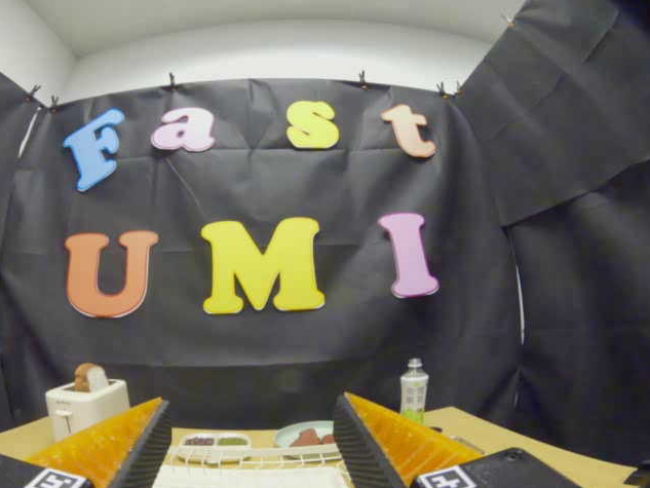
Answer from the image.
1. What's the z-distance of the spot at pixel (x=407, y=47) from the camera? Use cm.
143.2 centimeters
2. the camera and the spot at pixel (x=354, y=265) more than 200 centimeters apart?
no
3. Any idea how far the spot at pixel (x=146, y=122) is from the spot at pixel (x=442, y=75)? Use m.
1.379 meters
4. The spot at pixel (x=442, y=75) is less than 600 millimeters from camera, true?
no
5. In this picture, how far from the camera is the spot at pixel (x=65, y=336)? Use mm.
728 millimeters
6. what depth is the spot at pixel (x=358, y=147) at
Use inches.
45.2 inches
